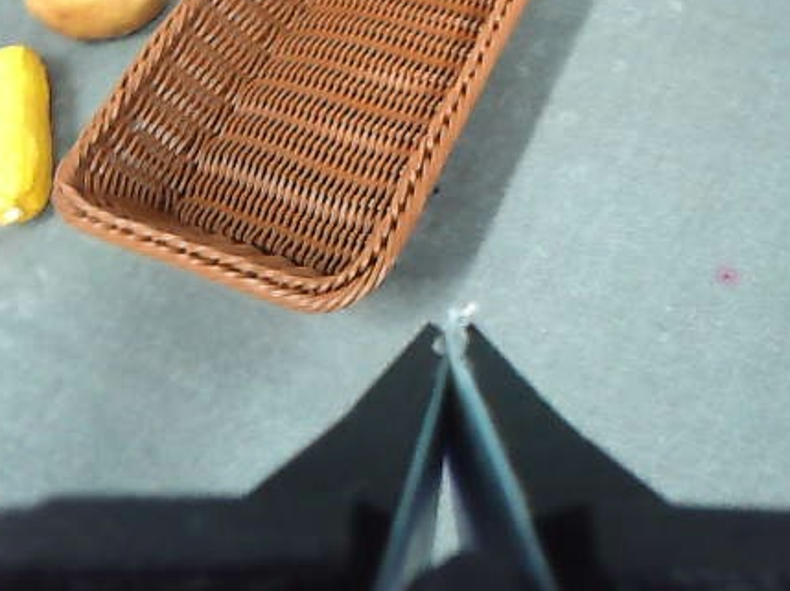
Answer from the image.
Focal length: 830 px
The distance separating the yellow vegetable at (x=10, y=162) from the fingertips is 430 mm.
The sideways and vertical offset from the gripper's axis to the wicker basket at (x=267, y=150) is 111 mm left and 86 mm down.
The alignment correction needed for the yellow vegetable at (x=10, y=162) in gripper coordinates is 256 mm left and 91 mm down.
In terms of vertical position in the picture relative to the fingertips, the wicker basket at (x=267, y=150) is further up.
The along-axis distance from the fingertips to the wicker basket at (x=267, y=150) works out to 340 mm.
